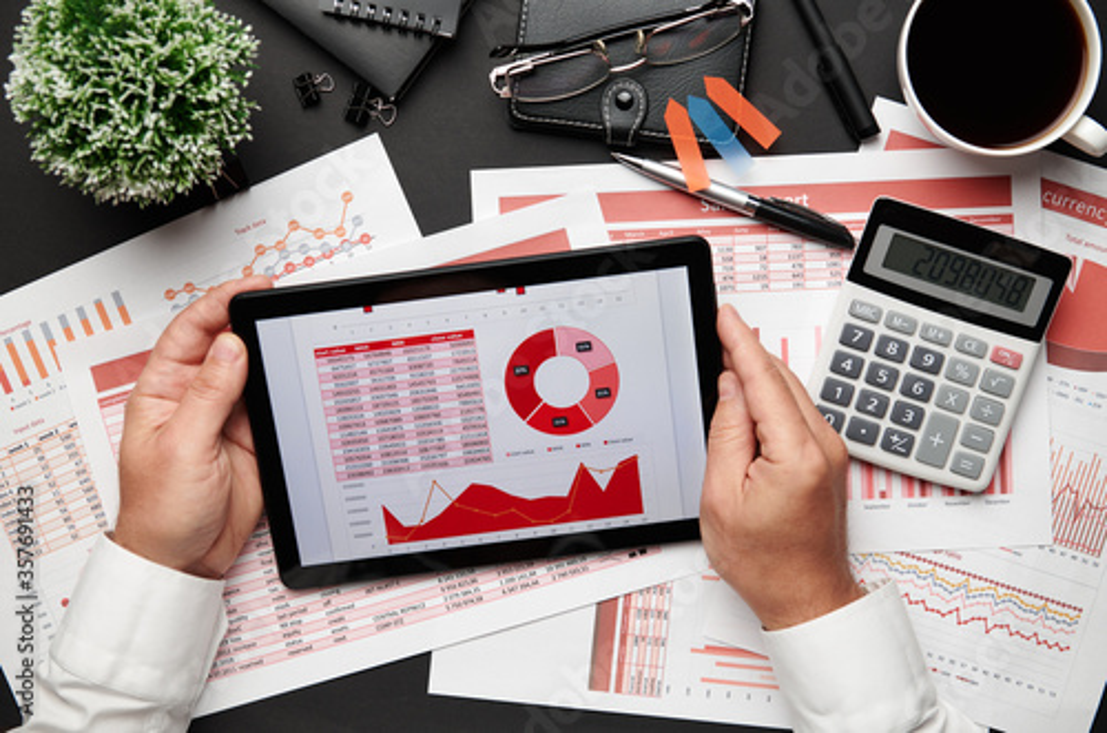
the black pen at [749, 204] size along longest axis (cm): 14
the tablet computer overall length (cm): 25
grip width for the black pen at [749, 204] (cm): 1
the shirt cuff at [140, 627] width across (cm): 8
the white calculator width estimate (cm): 11
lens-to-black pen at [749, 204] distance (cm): 61
